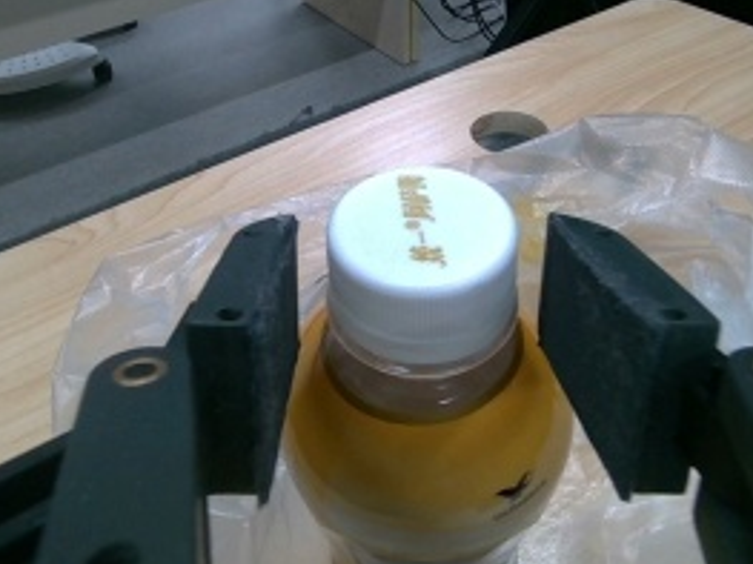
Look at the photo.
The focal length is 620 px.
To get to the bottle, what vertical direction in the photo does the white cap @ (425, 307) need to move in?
down
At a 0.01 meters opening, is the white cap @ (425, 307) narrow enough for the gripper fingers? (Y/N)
N
